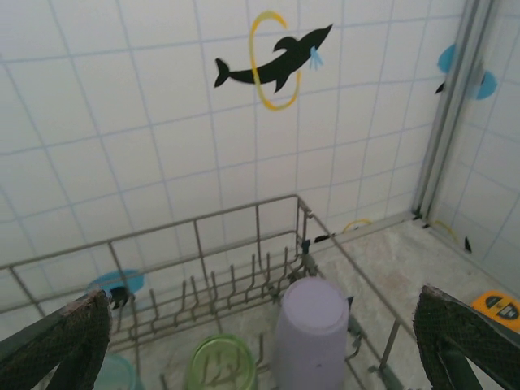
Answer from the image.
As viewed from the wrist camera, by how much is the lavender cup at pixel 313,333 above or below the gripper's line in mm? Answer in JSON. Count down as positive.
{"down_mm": 158}
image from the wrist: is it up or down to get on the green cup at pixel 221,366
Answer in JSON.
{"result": "down"}
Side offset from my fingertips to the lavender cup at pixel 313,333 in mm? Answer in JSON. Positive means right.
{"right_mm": 45}
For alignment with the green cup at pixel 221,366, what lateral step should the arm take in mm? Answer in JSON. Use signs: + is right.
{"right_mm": -37}
